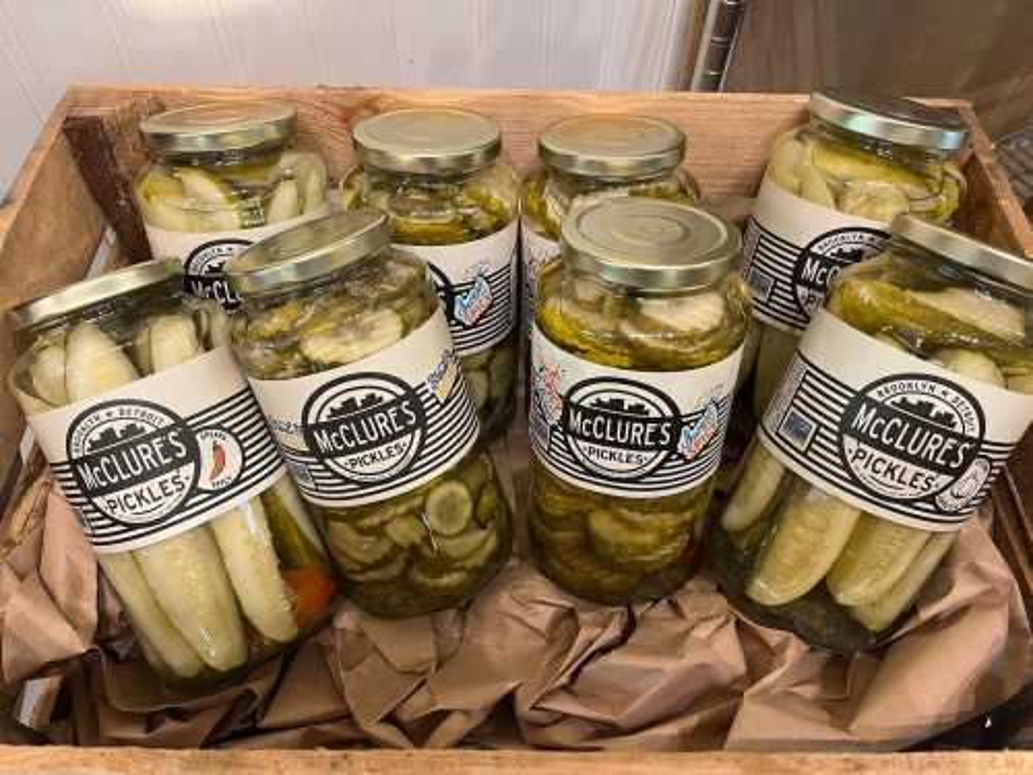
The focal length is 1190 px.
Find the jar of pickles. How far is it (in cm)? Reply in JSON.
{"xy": [170, 470], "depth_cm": 48.6}
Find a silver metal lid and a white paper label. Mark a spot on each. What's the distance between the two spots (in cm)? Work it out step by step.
Silver metal lid: pixel (649, 244), depth ≈ 46.9 cm
White paper label: pixel (160, 453), depth ≈ 48.4 cm
Offset across the image ≈ 21.4 cm
Depth offset = 48.4 - 46.9 = 1.5 cm
Total distance = √(offset across the image² + depth offset²) = √(21.4² + 1.5²) = 21.5 cm
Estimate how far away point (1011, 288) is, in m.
0.461
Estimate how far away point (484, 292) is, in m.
0.570
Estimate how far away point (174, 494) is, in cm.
49.0
